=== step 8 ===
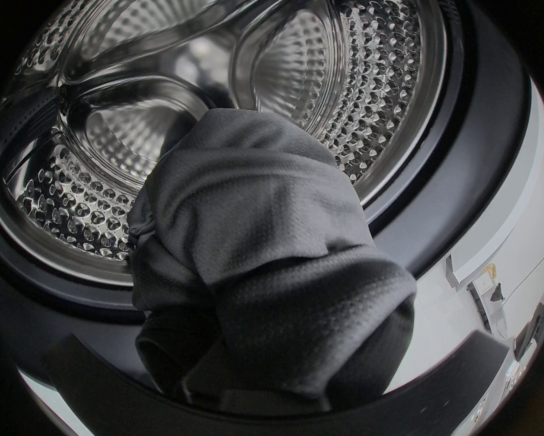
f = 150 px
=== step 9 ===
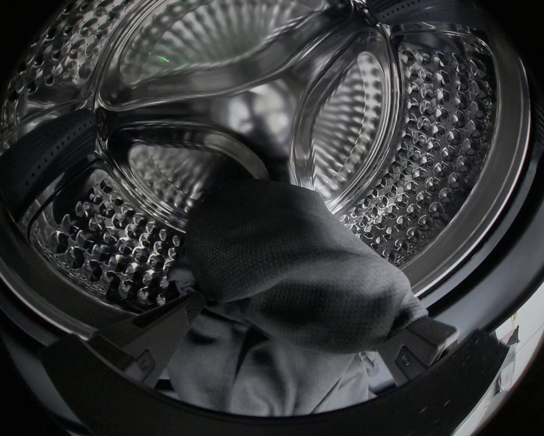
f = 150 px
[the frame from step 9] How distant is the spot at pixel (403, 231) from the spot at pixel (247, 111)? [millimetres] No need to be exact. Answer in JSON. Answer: {"value_mm": 286}
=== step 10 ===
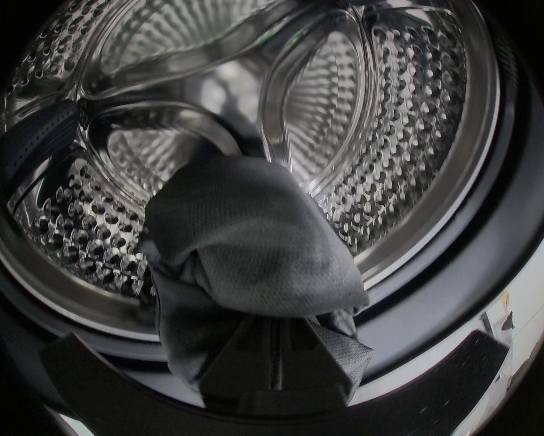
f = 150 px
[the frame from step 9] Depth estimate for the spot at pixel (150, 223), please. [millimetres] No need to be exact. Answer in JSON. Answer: {"value_mm": 217}
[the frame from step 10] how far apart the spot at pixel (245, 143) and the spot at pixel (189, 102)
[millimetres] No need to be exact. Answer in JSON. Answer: {"value_mm": 92}
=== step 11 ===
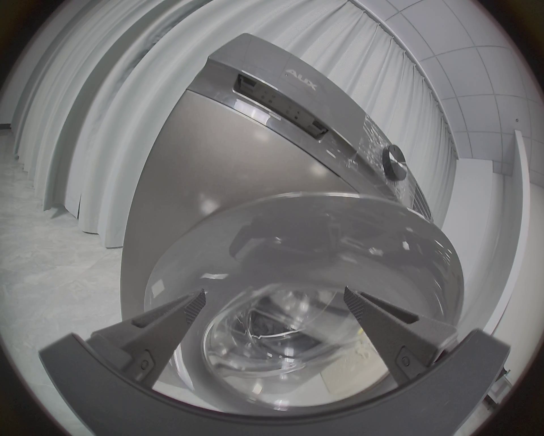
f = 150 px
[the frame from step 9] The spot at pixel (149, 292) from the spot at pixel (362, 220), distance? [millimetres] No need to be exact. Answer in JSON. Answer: {"value_mm": 376}
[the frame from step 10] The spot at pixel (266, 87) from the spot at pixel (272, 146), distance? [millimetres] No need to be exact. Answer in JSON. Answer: {"value_mm": 85}
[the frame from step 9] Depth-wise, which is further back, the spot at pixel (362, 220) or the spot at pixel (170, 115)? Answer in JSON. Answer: {"value": "spot at pixel (362, 220)"}
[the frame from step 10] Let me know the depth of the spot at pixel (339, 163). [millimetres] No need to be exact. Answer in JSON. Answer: {"value_mm": 281}
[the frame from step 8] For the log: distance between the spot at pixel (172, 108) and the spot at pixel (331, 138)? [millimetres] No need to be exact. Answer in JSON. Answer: {"value_mm": 278}
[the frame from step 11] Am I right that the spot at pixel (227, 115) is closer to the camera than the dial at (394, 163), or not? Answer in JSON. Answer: {"value": true}
